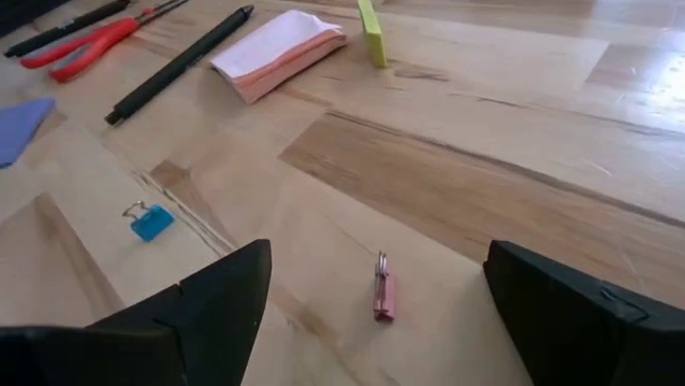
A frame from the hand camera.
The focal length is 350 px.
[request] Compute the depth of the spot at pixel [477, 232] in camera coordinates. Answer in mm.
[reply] 124 mm
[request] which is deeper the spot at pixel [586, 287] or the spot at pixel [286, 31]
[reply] the spot at pixel [286, 31]
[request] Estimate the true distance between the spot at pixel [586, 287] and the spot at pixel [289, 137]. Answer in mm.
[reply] 144 mm
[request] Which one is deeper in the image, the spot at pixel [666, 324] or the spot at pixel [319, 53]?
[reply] the spot at pixel [319, 53]
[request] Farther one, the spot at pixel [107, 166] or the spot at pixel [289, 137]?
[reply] the spot at pixel [107, 166]
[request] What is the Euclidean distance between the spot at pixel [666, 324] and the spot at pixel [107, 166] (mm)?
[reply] 248 mm
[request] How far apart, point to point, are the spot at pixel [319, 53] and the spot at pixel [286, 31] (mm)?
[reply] 35 mm
